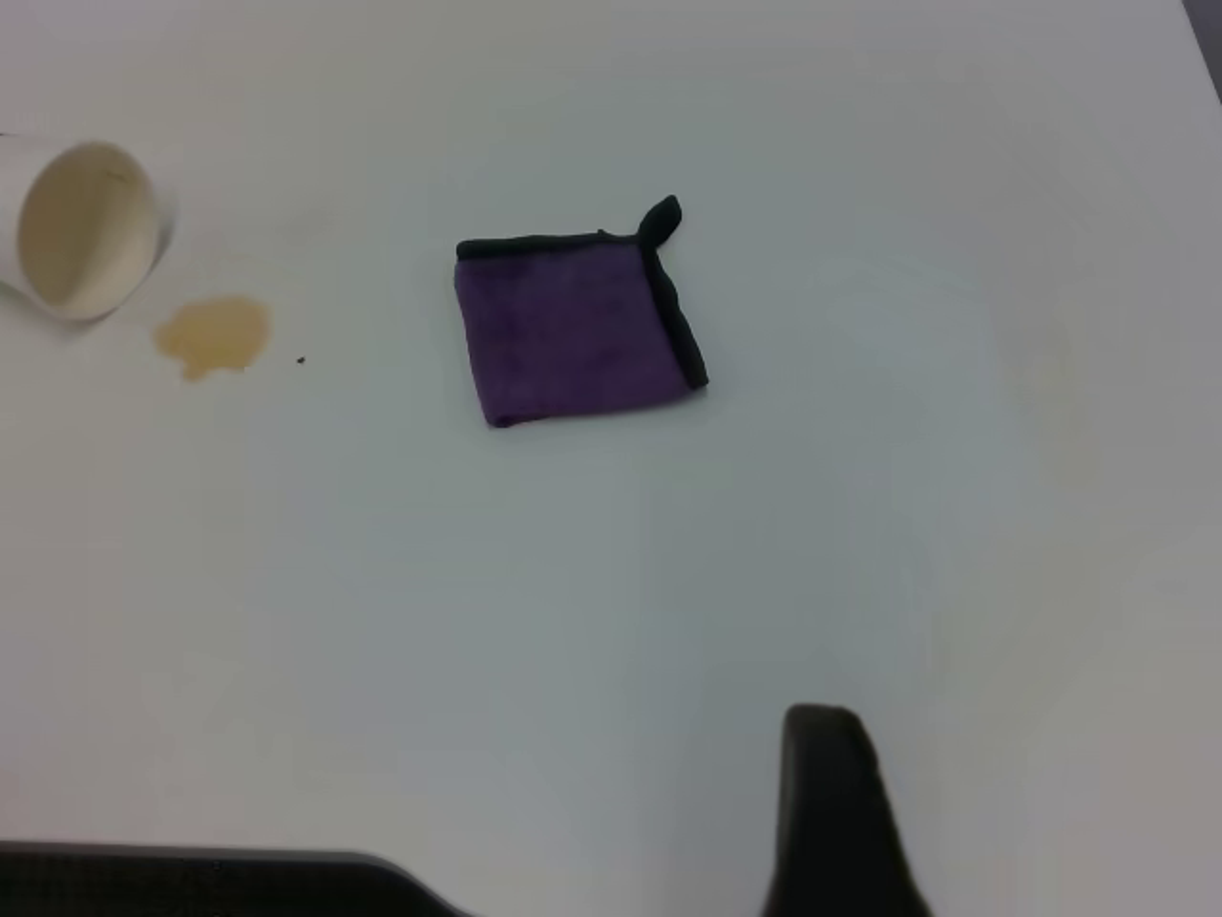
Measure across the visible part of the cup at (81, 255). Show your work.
Actual span ≈ 8.9 cm
Opposite edges: (81, 142), (81, 319)
Apparent span = 319 - 142 = 177 px
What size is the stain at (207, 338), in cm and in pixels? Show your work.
Actual span ≈ 5.6 cm
Opposite edges: (158, 349), (270, 324)
Apparent span = √((270 - 158)² + (349 - 324)²) = 115 px
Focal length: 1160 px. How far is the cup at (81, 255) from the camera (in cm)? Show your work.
Distance from the camera = focal length · actual span / apparent span = 1160 · 8.9 / 177 = 58.3 cm
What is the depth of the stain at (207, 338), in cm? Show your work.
Distance from the camera = focal length · actual span / apparent span = 1160 · 5.6 / 115 = 56.5 cm
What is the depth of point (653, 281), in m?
0.61
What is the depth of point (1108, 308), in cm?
60.7
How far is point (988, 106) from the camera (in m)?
0.69
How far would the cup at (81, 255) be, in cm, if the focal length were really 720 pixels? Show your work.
Distance from the camera = focal length · actual span / apparent span = 720 · 8.9 / 177 = 36.2 cm
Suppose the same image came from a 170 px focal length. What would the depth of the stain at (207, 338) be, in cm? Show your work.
Distance from the camera = focal length · actual span / apparent span = 170 · 5.6 / 115 = 8.3 cm
